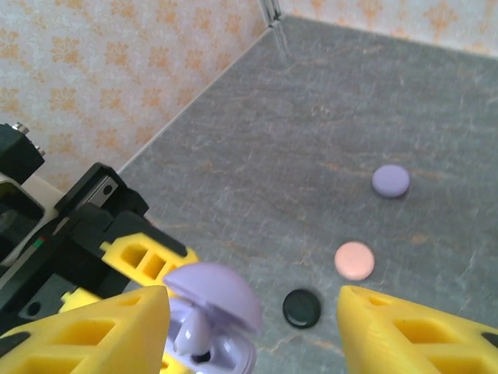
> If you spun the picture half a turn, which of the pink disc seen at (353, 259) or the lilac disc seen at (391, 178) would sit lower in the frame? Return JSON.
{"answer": "the lilac disc"}
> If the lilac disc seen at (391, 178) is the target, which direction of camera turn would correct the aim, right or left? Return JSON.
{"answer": "right"}
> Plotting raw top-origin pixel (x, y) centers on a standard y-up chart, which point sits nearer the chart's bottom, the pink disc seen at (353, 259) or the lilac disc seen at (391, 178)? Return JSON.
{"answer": "the lilac disc"}
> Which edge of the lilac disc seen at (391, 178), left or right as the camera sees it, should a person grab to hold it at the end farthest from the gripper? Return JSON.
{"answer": "right"}
